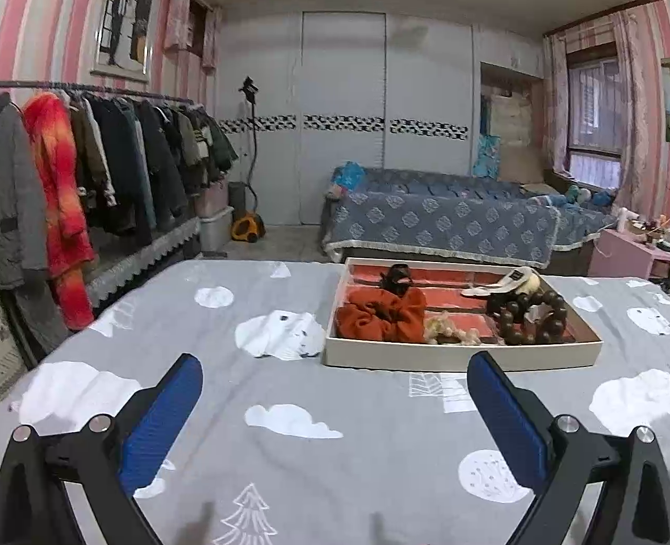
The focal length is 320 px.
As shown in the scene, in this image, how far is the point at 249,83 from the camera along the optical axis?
8.643 feet

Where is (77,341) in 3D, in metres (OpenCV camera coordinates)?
(-0.322, 0.089, 0.303)

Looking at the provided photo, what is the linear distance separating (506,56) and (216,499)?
14.101 feet

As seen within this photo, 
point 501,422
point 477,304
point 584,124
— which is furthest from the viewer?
point 584,124

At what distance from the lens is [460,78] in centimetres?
297.7

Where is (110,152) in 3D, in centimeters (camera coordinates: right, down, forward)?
(-103.9, -55.1, 115.8)

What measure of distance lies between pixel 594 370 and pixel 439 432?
22.6cm

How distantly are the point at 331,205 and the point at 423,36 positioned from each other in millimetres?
2290

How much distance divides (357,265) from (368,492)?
1.259 feet

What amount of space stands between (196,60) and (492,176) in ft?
11.695

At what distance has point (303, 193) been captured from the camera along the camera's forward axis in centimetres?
357.5

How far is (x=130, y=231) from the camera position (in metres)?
1.520

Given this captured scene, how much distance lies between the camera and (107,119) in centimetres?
111.8

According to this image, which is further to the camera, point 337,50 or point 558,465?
point 337,50

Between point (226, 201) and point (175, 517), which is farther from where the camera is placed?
point (226, 201)

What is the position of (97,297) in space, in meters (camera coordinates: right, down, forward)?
(-1.165, 0.131, 1.276)

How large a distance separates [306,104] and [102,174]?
2.668 meters

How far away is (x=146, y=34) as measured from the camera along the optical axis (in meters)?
1.708

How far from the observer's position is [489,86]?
10.321 ft

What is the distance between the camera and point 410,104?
10.346 feet

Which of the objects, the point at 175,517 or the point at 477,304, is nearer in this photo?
the point at 175,517

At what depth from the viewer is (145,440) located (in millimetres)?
64

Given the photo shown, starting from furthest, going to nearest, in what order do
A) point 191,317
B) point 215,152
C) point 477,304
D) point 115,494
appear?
point 215,152 → point 477,304 → point 191,317 → point 115,494
